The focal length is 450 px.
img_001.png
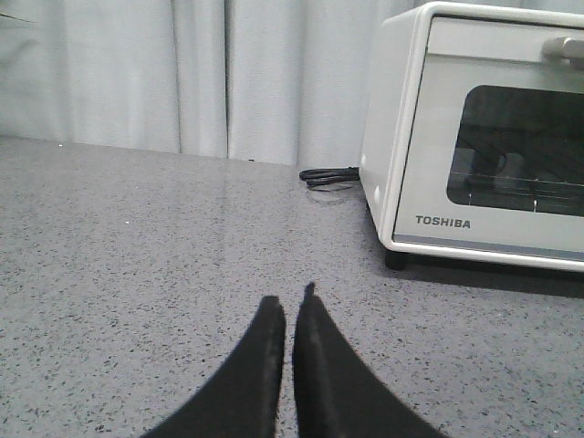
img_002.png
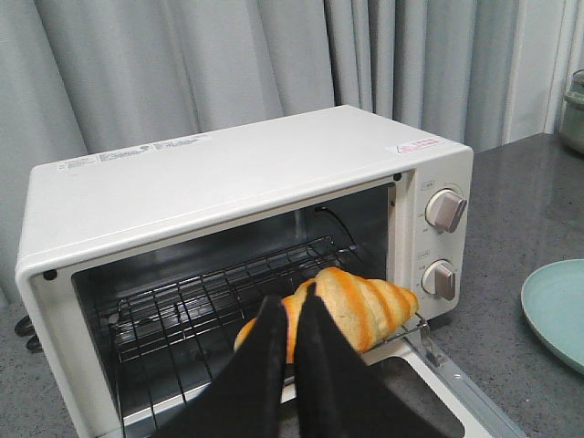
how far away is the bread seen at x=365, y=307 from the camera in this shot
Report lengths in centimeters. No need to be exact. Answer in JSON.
{"answer_cm": 34}
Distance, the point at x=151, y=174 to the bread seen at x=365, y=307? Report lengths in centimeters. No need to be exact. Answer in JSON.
{"answer_cm": 21}
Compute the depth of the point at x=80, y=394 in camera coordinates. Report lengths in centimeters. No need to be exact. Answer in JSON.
{"answer_cm": 31}
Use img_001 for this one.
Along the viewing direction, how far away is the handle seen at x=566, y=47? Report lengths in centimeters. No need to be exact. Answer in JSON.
{"answer_cm": 28}
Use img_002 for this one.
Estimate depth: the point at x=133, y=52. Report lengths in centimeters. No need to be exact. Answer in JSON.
{"answer_cm": 55}
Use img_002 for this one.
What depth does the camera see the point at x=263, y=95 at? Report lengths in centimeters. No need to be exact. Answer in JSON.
{"answer_cm": 63}
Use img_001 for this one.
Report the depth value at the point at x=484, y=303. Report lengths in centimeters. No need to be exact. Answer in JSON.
{"answer_cm": 33}
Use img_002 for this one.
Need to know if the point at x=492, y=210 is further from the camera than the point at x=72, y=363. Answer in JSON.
{"answer": true}
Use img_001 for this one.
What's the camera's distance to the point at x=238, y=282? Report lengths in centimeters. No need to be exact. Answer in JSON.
{"answer_cm": 34}
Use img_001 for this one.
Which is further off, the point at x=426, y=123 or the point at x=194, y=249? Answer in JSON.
{"answer": "point at x=194, y=249"}
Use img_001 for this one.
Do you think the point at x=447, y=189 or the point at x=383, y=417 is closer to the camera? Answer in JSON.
{"answer": "point at x=383, y=417"}
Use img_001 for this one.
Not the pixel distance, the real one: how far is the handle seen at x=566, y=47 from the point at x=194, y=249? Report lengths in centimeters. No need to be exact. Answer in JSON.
{"answer_cm": 30}
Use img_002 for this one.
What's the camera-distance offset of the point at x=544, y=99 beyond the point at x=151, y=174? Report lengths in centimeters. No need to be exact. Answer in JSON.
{"answer_cm": 57}
